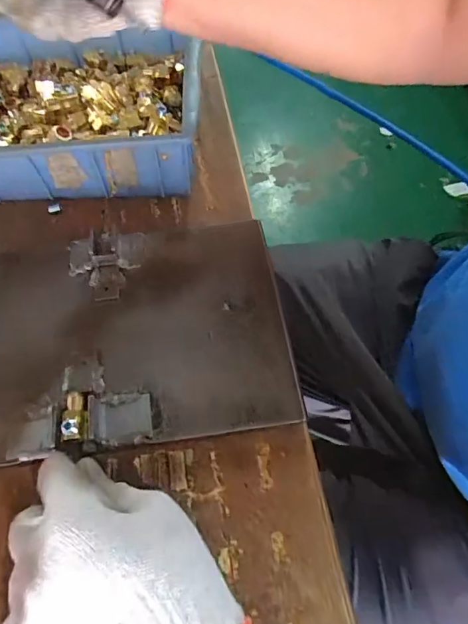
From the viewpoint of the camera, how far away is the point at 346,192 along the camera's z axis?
1.39 metres

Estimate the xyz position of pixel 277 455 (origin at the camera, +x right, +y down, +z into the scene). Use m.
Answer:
(0.027, 0.093, 0.338)

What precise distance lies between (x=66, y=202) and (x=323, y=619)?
0.37 meters

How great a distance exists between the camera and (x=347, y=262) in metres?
0.62

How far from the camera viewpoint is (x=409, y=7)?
329 millimetres

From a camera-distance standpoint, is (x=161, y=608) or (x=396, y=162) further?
(x=396, y=162)

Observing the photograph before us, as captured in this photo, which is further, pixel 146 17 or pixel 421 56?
pixel 421 56

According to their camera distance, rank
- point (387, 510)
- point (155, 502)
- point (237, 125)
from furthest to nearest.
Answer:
point (237, 125), point (387, 510), point (155, 502)

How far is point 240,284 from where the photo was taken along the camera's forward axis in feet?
1.22

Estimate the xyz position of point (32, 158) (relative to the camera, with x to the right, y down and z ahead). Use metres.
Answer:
(-0.172, -0.131, 0.356)

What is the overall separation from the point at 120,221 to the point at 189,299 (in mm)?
118

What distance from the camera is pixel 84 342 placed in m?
0.35

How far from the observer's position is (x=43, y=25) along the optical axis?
0.28m

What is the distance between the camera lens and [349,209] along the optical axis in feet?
4.56

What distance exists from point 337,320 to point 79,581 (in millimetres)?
404

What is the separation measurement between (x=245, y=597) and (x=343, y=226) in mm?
1214

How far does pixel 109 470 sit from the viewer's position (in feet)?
1.10

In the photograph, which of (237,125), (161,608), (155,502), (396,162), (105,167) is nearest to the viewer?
(161,608)

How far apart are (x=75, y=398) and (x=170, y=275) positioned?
12.0 centimetres

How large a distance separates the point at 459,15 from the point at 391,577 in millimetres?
424

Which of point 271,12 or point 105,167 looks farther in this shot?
point 105,167

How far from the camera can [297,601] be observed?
11.98 inches

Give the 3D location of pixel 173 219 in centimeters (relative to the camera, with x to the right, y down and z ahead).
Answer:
(-5.9, -9.1, 42.3)
